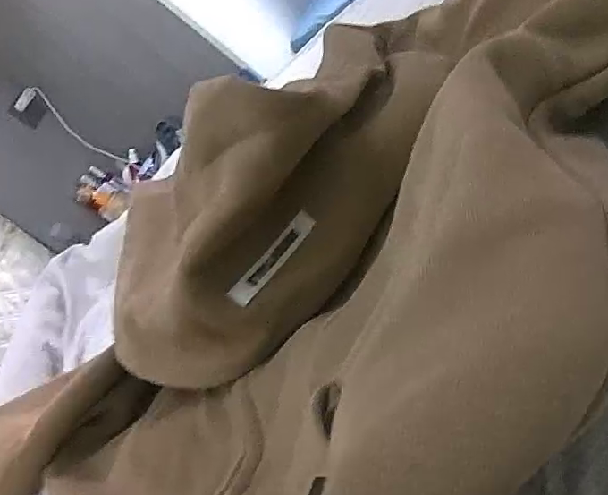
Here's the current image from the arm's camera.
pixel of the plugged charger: column 30, row 103
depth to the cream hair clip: No cream hair clip in this image
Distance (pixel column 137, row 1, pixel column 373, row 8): 96 cm
